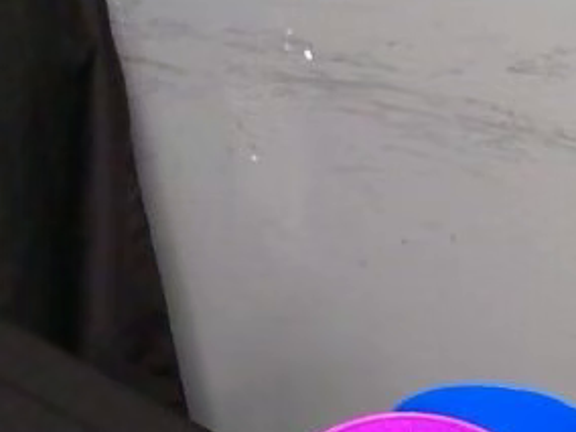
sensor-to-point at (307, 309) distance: 85.0 centimeters
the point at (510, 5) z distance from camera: 57.9 centimeters
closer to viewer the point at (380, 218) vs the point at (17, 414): the point at (17, 414)
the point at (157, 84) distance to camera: 91.9 centimeters
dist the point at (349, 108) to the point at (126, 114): 32.9 centimeters
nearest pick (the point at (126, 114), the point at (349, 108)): the point at (349, 108)
